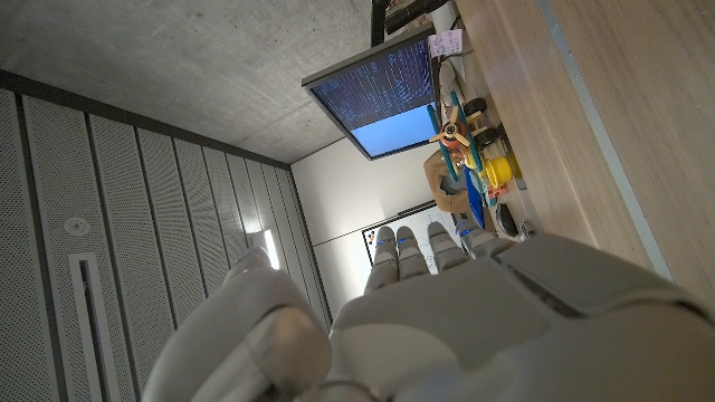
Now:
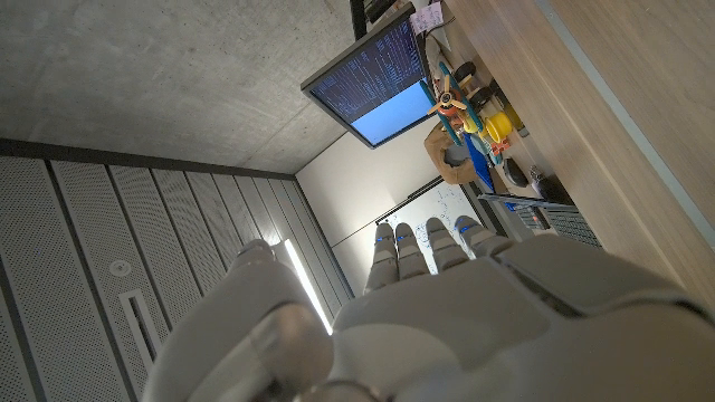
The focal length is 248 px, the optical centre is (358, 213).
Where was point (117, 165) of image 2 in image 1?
[99, 116]
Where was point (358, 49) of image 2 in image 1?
[367, 58]
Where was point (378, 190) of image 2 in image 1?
[370, 200]
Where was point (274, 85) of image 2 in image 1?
[282, 71]
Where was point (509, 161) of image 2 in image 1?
[503, 207]
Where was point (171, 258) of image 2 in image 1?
[138, 226]
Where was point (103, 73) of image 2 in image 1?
[96, 16]
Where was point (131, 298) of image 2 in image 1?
[82, 261]
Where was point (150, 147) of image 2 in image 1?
[139, 105]
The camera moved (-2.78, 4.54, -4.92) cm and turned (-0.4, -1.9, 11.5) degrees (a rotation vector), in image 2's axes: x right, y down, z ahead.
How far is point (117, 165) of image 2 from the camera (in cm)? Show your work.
Match in image 1: (99, 116)
Lens distortion: small, but non-square pixels can throw off triangulation
Depth by eye ~ 131.5 cm
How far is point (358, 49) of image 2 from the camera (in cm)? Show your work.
Match in image 1: (367, 58)
Lens distortion: small, but non-square pixels can throw off triangulation
Depth by eye ~ 69.8 cm
